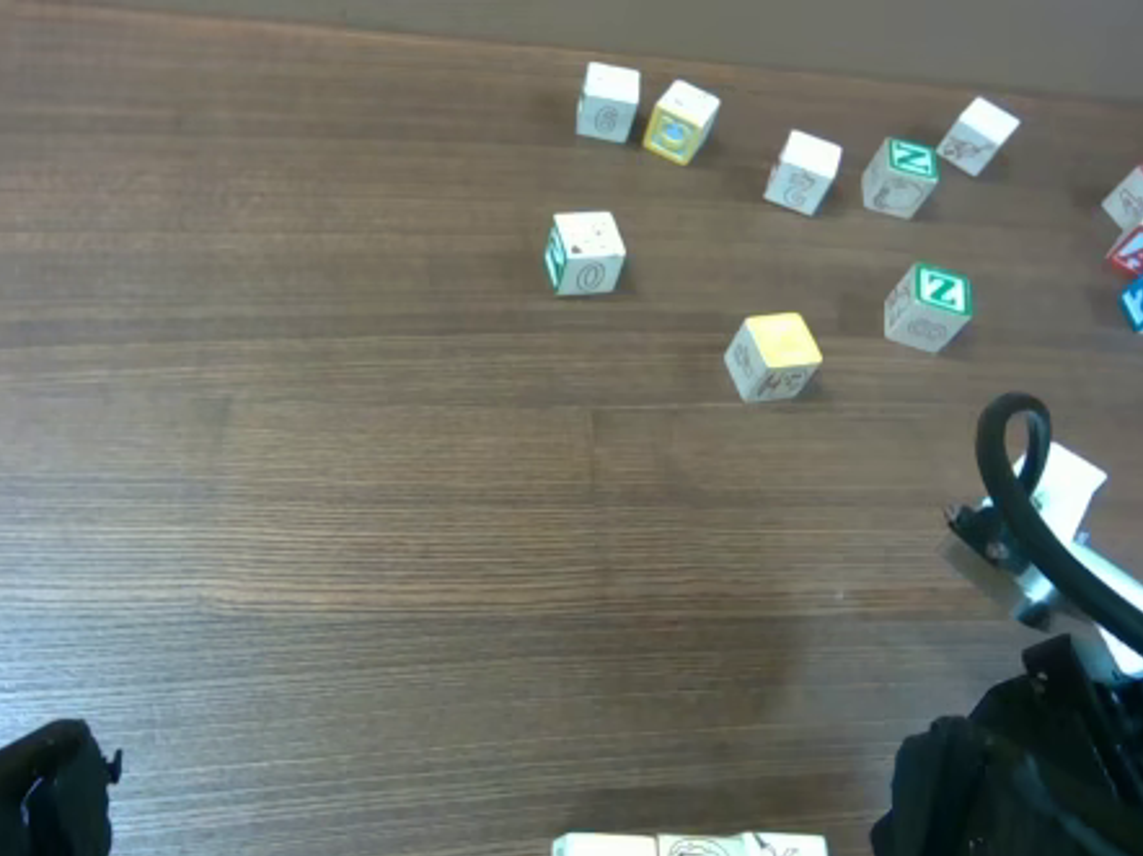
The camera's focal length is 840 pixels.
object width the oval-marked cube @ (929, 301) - 4.0 cm
